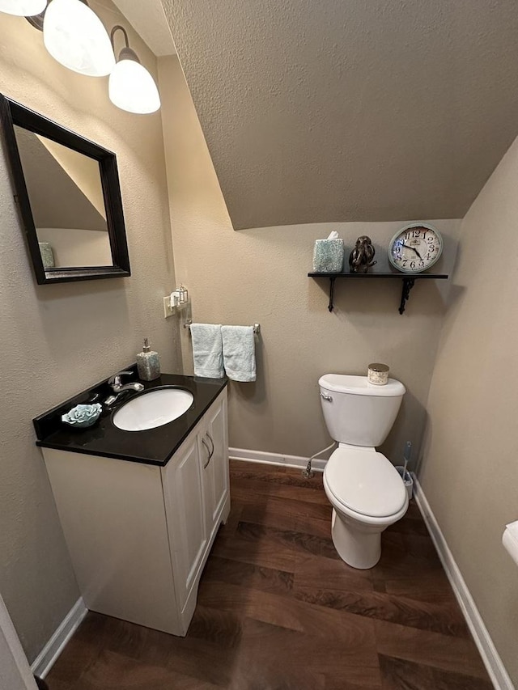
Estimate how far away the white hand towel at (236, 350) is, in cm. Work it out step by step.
Edges: (237, 325), (240, 382)
True size ~ 35.6 cm
Size in pixels = sqrt((240 - 237)**2 + (382 - 325)**2) = 57 px
Focal length ~ 270 px
Distance = focal length * true size / size in pixels = 270 * 35.6 / 57 = 168.6 cm
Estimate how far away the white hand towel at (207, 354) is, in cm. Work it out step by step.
Edges: (205, 323), (209, 378)
True size ~ 35.8 cm
Size in pixels = sqrt((209 - 205)**2 + (378 - 323)**2) = 55 px
Distance = focal length * true size / size in pixels = 270 * 35.8 / 55 = 175.7 cm
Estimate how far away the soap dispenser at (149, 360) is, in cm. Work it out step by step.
Edges: (145, 338), (150, 381)
True size ~ 22.0 cm
Size in pixels = sqrt((150 - 145)**2 + (381 - 338)**2) = 43 px
Distance = focal length * true size / size in pixels = 270 * 22.0 / 43 = 138.1 cm
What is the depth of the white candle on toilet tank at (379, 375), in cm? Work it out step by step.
Edges: (378, 363), (378, 385)
True size ~ 12.5 cm
Size in pixels = 385 - 363 = 22 px
Distance = focal length * true size / size in pixels = 270 * 12.5 / 22 = 153.4 cm
